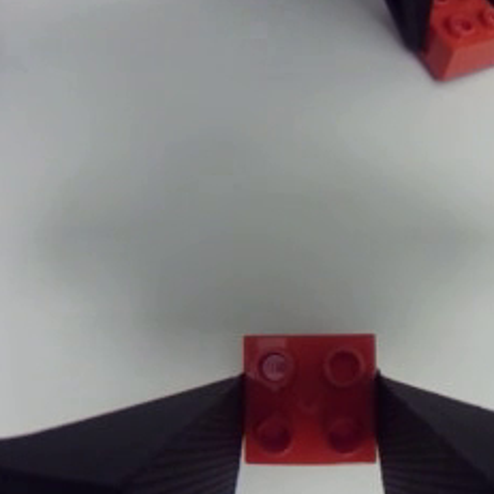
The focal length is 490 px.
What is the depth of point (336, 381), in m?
0.11
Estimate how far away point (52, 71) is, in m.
0.18
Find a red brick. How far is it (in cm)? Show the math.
Position in the image: (309, 398)
Edges: (309, 334), (309, 465)
Apparent size = 465 - 334 = 131 px
Physical size ~ 3.2 cm
Distance from the camera = focal length * physical size / apparent size = 490 * 3.2 / 131 = 12.0 cm
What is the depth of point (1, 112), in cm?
17.5
